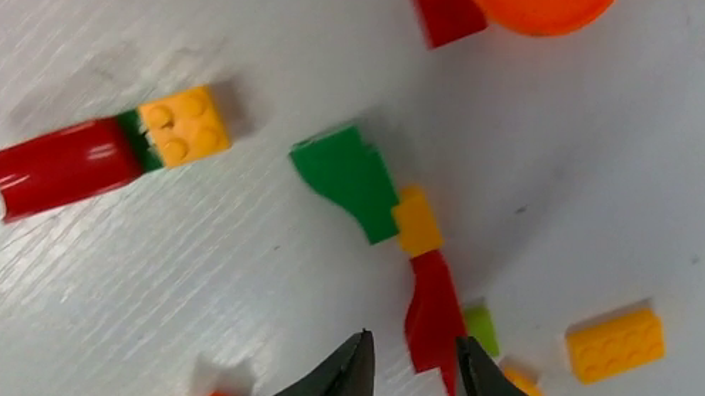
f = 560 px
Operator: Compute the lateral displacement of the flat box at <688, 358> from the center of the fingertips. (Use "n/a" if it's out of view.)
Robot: n/a
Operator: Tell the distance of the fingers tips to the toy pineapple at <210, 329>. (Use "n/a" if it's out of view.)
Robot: n/a
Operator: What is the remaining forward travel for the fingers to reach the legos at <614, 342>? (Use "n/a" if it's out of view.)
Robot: 22 millimetres.
